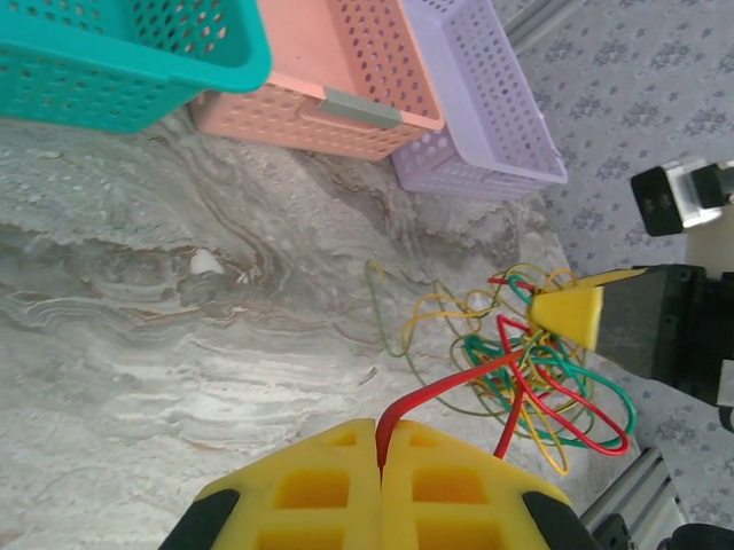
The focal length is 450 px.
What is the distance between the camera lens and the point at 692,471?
0.647m

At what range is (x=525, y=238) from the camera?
2.065ft

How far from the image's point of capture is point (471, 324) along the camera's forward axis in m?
0.461

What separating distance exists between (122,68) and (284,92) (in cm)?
11.6

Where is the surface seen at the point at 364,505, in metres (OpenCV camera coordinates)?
(-0.001, 0.031, 0.060)

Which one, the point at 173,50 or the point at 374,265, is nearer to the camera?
the point at 173,50

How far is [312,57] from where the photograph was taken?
0.444 meters

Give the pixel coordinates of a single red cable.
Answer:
[443, 385]

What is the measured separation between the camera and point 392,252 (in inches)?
16.67

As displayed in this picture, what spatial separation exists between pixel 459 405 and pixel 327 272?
173 millimetres

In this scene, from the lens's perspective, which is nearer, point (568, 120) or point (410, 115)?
point (410, 115)

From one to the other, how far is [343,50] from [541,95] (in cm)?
46.5

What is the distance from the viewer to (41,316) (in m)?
0.223

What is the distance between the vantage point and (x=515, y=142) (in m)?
0.625

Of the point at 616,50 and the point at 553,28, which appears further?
the point at 553,28

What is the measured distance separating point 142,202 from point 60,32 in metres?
0.122

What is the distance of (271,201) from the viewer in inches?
13.70

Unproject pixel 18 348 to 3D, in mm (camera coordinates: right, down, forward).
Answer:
(-168, 35, 212)
